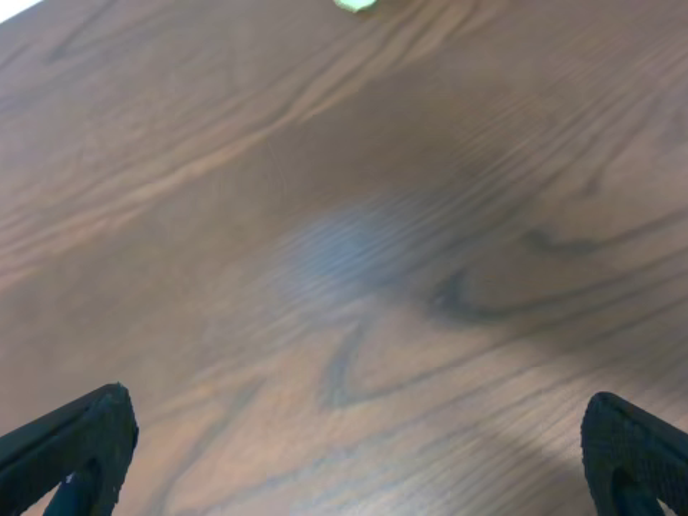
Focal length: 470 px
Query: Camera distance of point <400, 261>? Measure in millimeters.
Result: 326mm
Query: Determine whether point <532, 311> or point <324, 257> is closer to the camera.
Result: point <532, 311>
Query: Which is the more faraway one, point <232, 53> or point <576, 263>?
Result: point <232, 53>
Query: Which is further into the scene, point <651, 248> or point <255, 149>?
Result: point <255, 149>
